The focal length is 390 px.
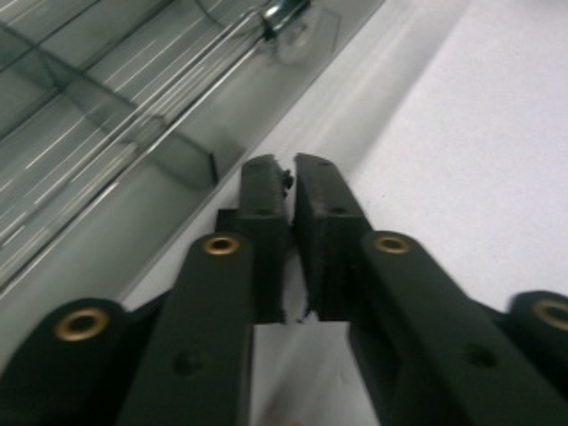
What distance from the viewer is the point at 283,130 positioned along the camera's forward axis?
0.125m

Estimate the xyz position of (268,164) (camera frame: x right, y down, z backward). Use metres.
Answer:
(-0.004, -0.013, -0.099)

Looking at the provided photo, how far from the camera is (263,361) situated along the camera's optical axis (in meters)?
0.094

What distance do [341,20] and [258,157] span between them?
80 millimetres

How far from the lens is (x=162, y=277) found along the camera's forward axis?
0.096m

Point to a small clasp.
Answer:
[284,11]

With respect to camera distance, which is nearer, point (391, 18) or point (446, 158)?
point (446, 158)

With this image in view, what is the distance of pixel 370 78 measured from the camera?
13.7cm

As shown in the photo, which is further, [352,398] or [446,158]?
[446,158]

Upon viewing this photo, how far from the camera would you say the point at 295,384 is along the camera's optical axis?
0.093 metres

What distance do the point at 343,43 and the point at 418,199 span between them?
0.068 metres

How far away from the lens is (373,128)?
127 mm

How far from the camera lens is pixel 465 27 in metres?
0.151

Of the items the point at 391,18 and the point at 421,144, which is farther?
the point at 391,18

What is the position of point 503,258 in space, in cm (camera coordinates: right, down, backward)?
(6.1, 1.3, -11.0)

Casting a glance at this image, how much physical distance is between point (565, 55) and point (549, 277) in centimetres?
9.1

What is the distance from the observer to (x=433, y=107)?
132 millimetres
